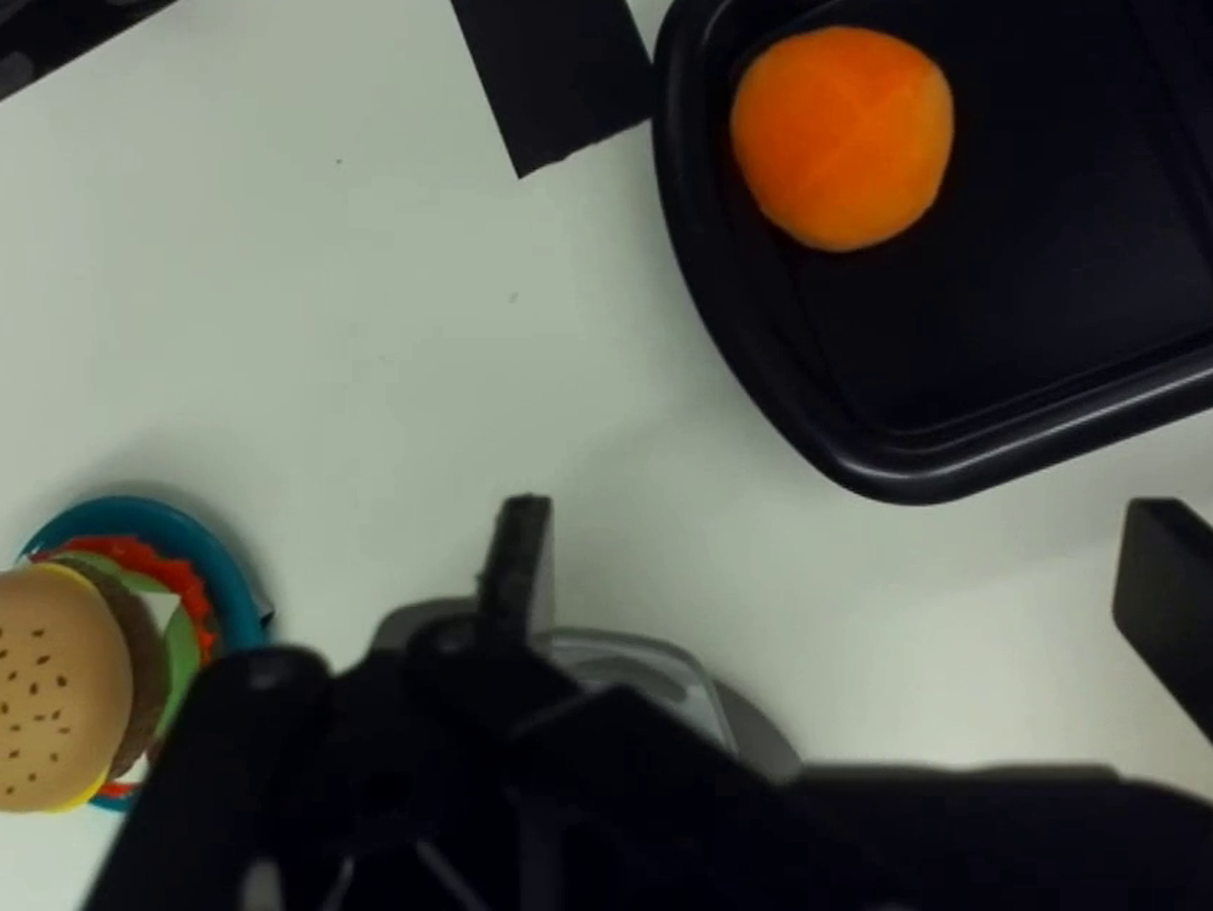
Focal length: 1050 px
Operator: Give the depth of the black tray relative to the camera. Answer in centimetres.
Robot: Approx. 28.1 cm.
Operator: Estimate the orange plush toy's real width, not how big it looks in the image. Answer in centimetres.
Robot: Approx. 5.4 cm.
Operator: How far into the scene is the orange plush toy, counting from the camera, in centimetres?
Robot: Approx. 25.3 cm.
